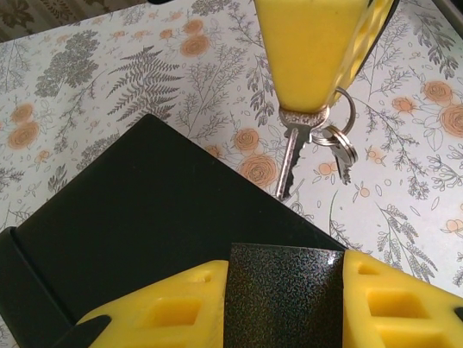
From the jaws, how far left or right is the silver key at 299,123? I need it in mm.
6 right
What forward advance puts the fingertips level with the silver key at 299,123? I need it in mm. Digits only.
32
How far vertically does the silver key at 299,123 sit from the gripper's forward line, in the gripper's own frame? I need it in mm.
32 up
